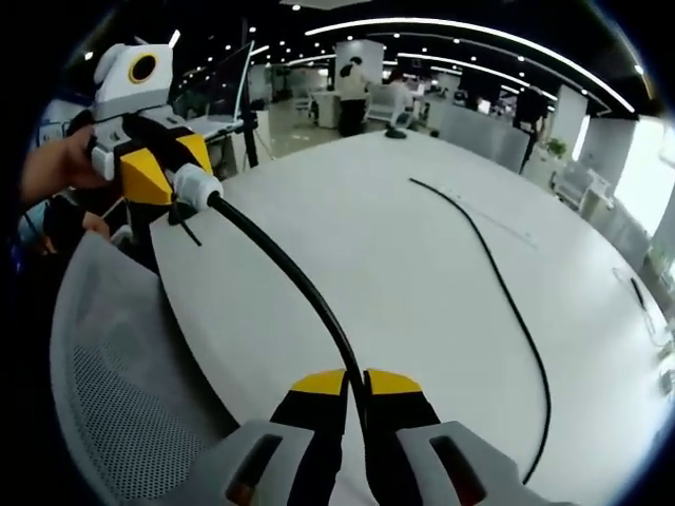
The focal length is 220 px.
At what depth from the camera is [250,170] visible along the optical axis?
0.57m

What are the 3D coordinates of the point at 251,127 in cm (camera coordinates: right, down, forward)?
(-30.4, -42.8, 56.6)

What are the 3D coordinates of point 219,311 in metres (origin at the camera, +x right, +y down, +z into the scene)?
(-0.167, 0.065, 0.254)

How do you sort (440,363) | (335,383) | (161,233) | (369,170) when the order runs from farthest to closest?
(369,170), (161,233), (440,363), (335,383)

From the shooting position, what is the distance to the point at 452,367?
0.21 meters

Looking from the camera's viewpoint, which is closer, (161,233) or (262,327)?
(262,327)

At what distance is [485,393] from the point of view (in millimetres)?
187

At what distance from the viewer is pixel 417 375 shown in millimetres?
210

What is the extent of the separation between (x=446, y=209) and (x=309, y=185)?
31.5 centimetres

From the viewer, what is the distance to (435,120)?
4147 mm

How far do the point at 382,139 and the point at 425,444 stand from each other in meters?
0.96

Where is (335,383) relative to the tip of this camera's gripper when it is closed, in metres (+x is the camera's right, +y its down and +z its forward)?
(-0.009, -0.010, -0.040)

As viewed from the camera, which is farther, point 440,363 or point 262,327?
point 262,327

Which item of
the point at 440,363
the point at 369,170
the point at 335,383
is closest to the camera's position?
the point at 335,383

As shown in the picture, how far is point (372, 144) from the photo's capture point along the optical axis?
750 mm

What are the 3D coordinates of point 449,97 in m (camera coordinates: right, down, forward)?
(2.417, -3.895, 3.802)

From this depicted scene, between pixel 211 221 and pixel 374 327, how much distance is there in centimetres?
37.4

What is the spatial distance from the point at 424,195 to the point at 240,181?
0.46 metres

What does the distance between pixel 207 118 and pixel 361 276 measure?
2.738ft

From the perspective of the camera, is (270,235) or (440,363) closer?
(440,363)

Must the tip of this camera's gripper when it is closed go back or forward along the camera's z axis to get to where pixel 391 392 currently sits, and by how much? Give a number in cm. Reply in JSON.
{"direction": "back", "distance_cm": 4.9}

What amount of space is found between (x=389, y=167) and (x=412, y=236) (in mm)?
314

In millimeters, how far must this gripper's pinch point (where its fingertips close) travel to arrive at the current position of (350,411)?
102

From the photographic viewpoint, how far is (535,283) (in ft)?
1.00

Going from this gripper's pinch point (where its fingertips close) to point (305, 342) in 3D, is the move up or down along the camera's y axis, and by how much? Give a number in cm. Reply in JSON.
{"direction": "down", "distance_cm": 2.8}

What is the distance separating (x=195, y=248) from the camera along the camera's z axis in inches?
13.20

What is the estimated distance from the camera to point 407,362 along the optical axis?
0.22 m
